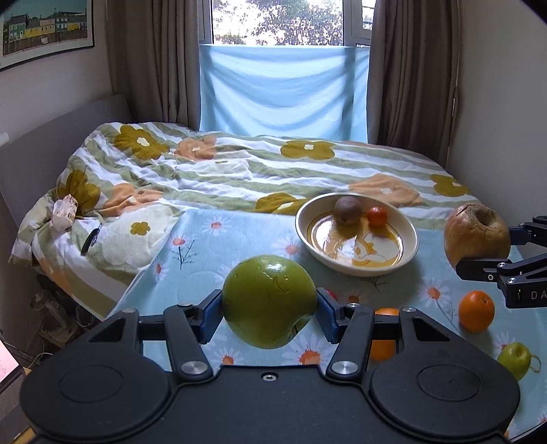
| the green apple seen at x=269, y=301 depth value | 11.6 cm |
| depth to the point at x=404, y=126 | 130.8 cm |
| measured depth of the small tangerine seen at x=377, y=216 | 40.7 cm |
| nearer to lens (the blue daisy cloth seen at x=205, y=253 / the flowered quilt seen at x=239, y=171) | The blue daisy cloth |
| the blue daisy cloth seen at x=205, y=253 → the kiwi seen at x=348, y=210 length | 24.0 cm |
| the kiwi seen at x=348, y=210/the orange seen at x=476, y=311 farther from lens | The kiwi |
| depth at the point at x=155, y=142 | 122.5 cm |
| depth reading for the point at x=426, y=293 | 30.8 cm |
